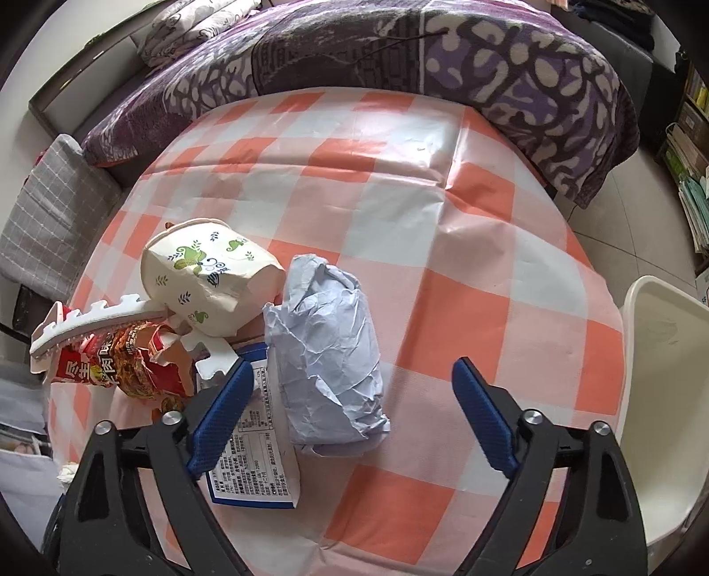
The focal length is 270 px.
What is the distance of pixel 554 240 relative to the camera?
0.537 ft

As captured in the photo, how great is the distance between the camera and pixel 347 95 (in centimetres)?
26.1

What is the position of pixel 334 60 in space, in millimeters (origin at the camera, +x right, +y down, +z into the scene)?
(-26, -302, 264)

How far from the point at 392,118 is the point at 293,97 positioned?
6.28 inches

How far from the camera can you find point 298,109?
10.32 inches

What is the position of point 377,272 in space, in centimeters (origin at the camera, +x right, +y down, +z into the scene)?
(1.3, -1.0, 15.9)

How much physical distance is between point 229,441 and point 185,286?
0.09 meters

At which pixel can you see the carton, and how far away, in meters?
(257,452), 0.117 meters

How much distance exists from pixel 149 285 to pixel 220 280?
0.06 metres

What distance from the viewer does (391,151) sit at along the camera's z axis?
0.637ft

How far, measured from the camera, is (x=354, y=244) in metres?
0.17

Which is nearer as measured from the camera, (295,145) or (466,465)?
(466,465)

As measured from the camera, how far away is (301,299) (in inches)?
4.59

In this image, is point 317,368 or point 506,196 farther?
point 506,196

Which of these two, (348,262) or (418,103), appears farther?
(418,103)

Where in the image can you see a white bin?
[656,354]

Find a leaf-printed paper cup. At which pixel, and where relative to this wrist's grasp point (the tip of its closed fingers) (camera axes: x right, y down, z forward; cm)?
(208,274), offset (-7.8, -4.4, 0.0)

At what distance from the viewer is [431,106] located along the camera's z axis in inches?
9.12

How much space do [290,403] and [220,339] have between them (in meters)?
0.06

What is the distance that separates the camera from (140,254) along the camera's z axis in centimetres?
22.9
